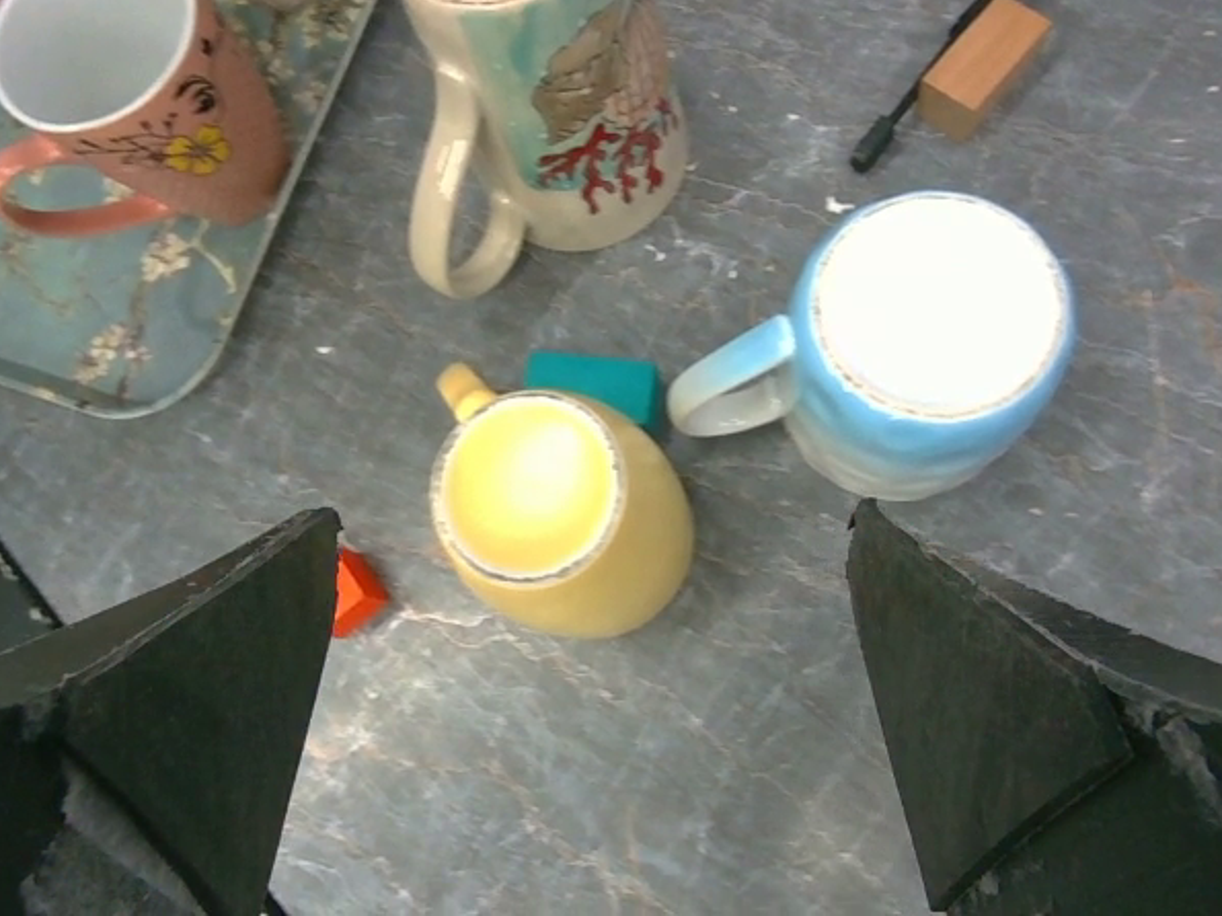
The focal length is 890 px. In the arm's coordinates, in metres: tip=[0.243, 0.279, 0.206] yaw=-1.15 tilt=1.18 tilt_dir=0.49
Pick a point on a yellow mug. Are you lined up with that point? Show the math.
Yellow mug: pixel (559, 506)
Going straight down, the gripper lands at: (682, 618)
Gap right in the image ≈ -0.026 m
Gap up in the image ≈ 0.024 m
Image right, in the arm's axes = (cos(yaw), sin(yaw)) = (cos(-1.15), sin(-1.15)) = (0.408, -0.913)
Image up, in the arm's axes = (-sin(yaw), cos(yaw)) = (0.913, 0.408)
Move = gap right × image right + gap up × image up = -0.026 × (0.408, -0.913) + 0.024 × (0.913, 0.408) = (0.011, 0.034) m
Target = tip + move = (0.243, 0.279) + (0.011, 0.034) = (0.254, 0.313) m
Length of the move = √(0.011² + 0.034²) = 0.036 m
Lined up (within 0.02 m)? 0.036 ≥ 0.02, so no
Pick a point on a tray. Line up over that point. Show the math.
Tray: pixel (89, 321)
Going straight down, the gripper lands at: (682, 618)
Gap right in the image ≈ -0.268 m
Gap up in the image ≈ 0.138 m
Image right, in the arm's axes = (cos(yaw), sin(yaw)) = (cos(-1.15), sin(-1.15)) = (0.408, -0.913)
Image up, in the arm's axes = (-sin(yaw), cos(yaw)) = (0.913, 0.408)
Move = gap right × image right + gap up × image up = -0.268 × (0.408, -0.913) + 0.138 × (0.913, 0.408) = (0.017, 0.301) m
Target = tip + move = (0.243, 0.279) + (0.017, 0.301) = (0.260, 0.580) m
Length of the move = √(0.017² + 0.301²) = 0.301 m
Lined up to begin with (within 0.02 m)? 0.301 ≥ 0.02, so no
